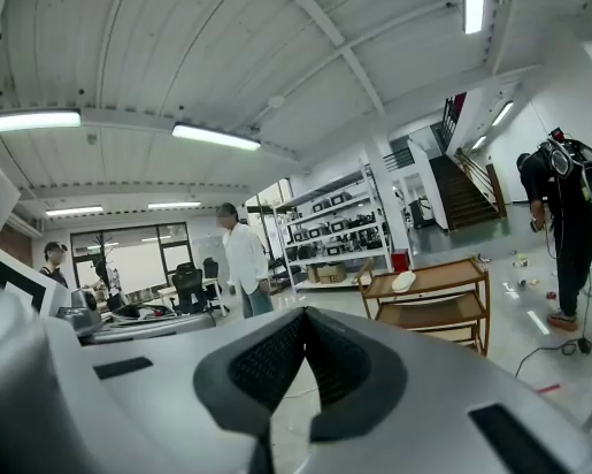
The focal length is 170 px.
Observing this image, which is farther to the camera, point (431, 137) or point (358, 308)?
point (431, 137)

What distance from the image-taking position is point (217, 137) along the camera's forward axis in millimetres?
1810

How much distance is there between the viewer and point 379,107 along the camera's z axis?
2090 millimetres

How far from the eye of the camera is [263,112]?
1952 millimetres

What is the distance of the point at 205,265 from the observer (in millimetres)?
3465

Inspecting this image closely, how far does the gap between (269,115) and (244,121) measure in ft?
1.212

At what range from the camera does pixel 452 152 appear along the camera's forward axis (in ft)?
15.457

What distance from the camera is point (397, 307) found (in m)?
1.055

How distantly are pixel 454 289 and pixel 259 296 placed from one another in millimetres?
2165

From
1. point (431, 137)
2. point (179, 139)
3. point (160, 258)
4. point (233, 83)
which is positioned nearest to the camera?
point (233, 83)

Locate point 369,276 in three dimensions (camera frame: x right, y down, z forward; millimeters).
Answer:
(1182, 655, 2656)

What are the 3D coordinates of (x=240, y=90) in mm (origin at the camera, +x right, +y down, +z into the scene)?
(-656, -1650, 1564)

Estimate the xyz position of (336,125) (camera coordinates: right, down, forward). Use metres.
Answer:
(0.704, -1.983, 2.710)

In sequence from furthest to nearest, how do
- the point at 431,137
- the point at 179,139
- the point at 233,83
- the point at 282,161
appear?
the point at 431,137 → the point at 282,161 → the point at 179,139 → the point at 233,83

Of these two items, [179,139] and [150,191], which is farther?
[150,191]

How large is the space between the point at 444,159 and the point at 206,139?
815.6 centimetres

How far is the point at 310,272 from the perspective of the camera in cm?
320.8

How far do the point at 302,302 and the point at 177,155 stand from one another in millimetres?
3273

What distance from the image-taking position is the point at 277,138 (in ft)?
9.118

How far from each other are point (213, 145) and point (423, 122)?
9344 millimetres

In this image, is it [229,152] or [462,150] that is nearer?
[229,152]

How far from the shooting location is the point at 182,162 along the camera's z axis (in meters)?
2.664

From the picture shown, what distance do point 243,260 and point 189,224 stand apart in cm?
445.4
